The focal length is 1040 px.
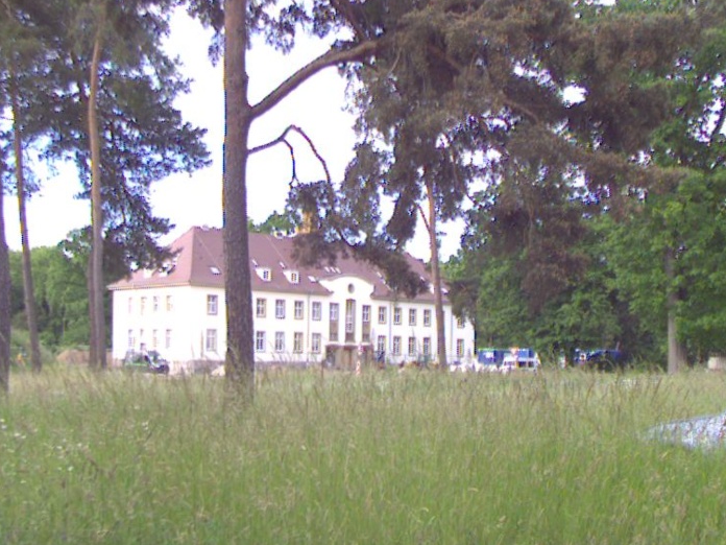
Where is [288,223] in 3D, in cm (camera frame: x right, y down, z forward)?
(-115, -69, 1576)

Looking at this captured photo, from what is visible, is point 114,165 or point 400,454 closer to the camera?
point 400,454

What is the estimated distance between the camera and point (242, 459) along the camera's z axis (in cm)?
520

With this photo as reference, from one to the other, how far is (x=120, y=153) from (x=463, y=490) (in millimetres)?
51466

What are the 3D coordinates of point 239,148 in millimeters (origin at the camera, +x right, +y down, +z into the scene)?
(-1862, -1765, 15608)

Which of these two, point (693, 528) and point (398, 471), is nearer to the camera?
point (398, 471)

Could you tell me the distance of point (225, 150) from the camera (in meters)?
15.6

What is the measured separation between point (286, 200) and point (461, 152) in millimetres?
2773

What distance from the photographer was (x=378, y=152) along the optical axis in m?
11.2

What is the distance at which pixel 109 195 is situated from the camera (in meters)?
48.9

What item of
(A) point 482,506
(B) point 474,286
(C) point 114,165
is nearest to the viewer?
(A) point 482,506

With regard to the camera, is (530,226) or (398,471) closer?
(398,471)

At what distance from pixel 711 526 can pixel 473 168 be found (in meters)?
10.8

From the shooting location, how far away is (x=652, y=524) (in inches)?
234

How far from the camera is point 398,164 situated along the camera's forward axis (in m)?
16.1

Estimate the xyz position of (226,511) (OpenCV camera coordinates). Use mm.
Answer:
(-689, 1154, 5106)

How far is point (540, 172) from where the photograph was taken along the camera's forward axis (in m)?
11.6

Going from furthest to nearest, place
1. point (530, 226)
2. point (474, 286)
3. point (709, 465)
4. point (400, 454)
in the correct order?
1. point (474, 286)
2. point (530, 226)
3. point (709, 465)
4. point (400, 454)

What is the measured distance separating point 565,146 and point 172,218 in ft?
149

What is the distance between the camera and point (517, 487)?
5.76 m

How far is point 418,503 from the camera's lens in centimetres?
526

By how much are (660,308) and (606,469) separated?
55183 millimetres

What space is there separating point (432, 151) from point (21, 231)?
36350mm
